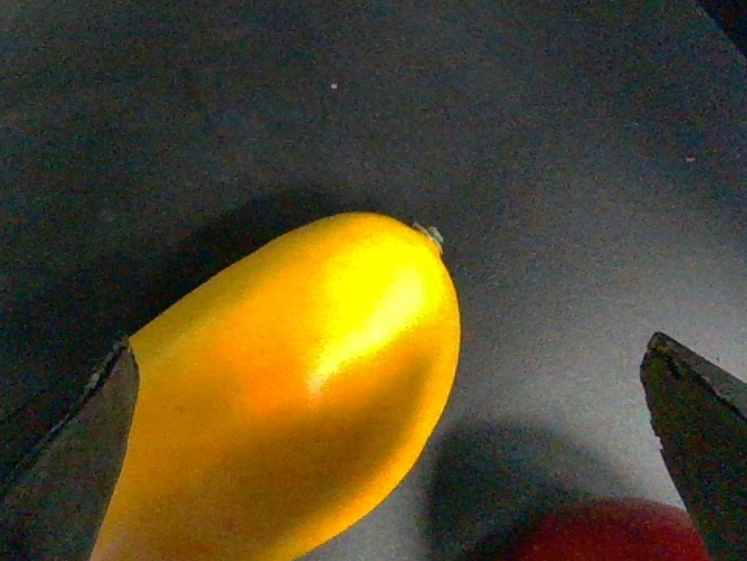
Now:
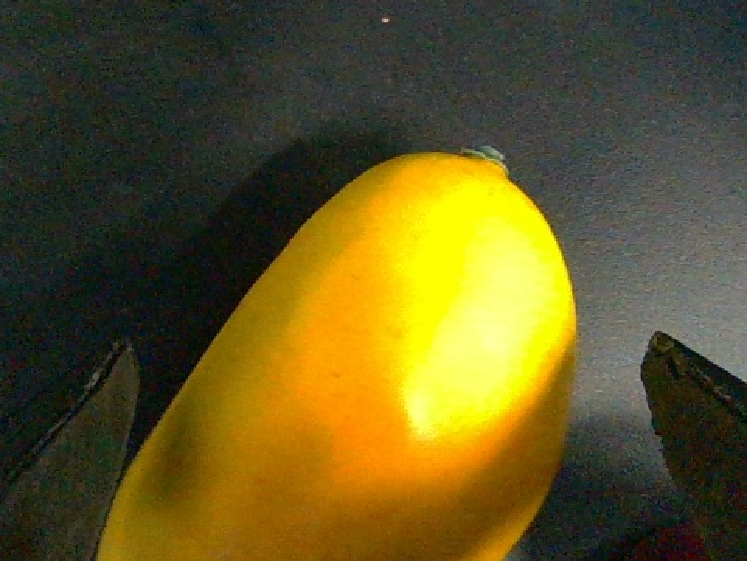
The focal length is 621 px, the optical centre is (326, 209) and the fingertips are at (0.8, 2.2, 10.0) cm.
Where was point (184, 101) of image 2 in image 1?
[165, 147]
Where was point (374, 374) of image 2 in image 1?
[292, 358]
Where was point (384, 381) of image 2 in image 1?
[299, 365]
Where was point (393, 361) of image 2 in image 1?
[308, 352]
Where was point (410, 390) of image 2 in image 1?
[317, 377]
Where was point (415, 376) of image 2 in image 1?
[323, 367]
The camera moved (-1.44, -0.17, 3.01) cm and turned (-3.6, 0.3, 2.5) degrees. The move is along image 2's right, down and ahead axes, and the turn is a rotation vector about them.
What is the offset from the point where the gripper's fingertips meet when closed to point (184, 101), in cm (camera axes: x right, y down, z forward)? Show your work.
In image 1: (165, 147)
Lens distortion: small
Without the rotation = (165, 147) rotated by (3.6, -0.3, -2.5) degrees = (157, 114)
Disparity in x = 157 - 184 = -27 px
Pixels from centre = 157 - 326 = -169 px
Depth = (focal length × move right - pixels from centre × move ahead) / disparity = (621 × (-1.44) - (-169) × 3.01) / (-27) = (-894.24 - (-508.69)) / (-27) = -385.55 / (-27) = 14.3 cm
Right of the camera = (x - centre x) × depth / focal length = (184 - 326) × 14.3 / 621 = -3.3 cm
Down from the camera = (y - centre y) × depth / focal length = (101 - 209) × 14.3 / 621 = -2.5 cm
Offset = (right, down, depth) - fingertips = (-3.3, -2.5, 14.3) - (0.8, 2.2, 10.0) = (-4.1, -4.7, 4.3) cm
Would closing now pinch that exact spot? no
